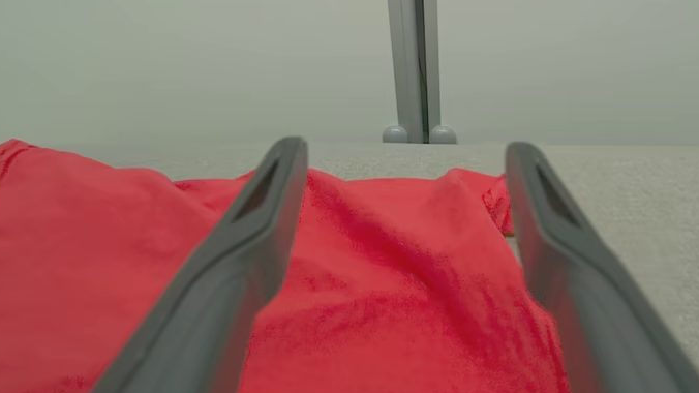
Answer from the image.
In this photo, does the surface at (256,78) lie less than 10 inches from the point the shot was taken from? Nope
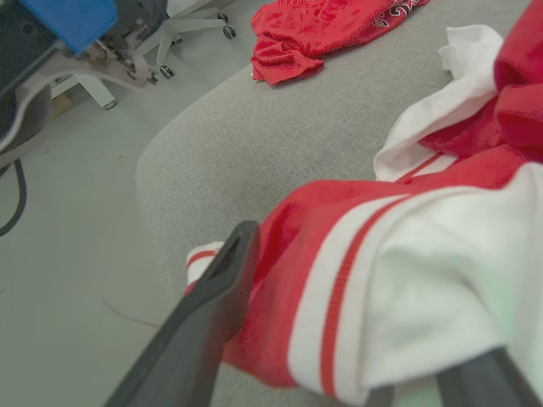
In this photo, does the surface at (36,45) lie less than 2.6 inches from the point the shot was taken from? Nope
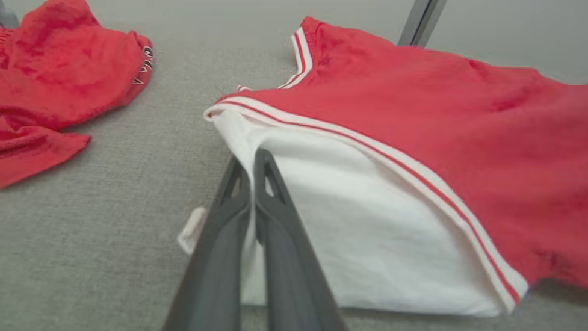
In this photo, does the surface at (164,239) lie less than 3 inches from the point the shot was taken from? Nope
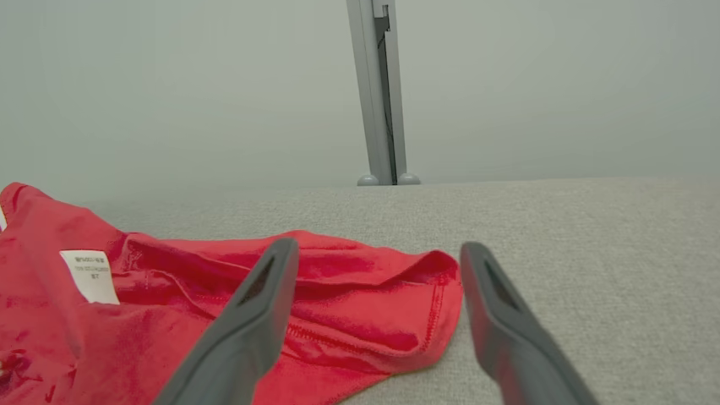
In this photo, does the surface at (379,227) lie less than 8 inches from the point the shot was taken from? Nope
